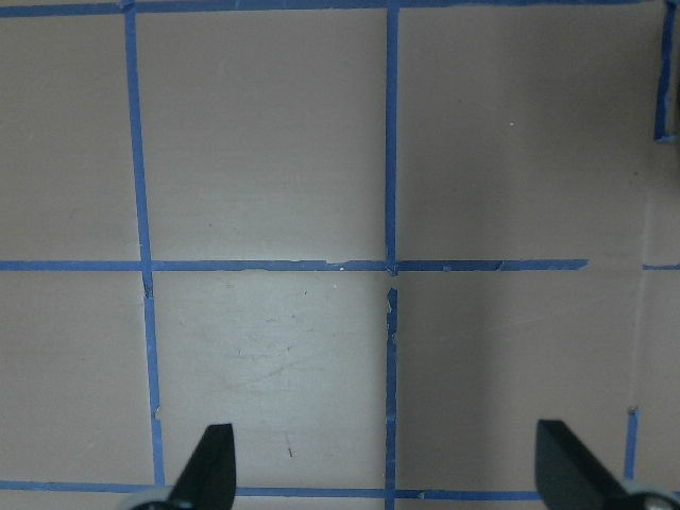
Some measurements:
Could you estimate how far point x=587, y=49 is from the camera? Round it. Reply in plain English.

Point x=587, y=49 sits about 17 inches away.

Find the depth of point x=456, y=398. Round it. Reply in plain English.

20 inches, roughly.

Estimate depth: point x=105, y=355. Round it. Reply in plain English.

I'd estimate 20 inches.

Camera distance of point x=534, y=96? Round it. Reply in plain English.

18 inches.

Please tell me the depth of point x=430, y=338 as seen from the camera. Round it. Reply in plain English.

Approximately 19 inches.

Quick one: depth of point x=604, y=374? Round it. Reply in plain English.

19 inches.

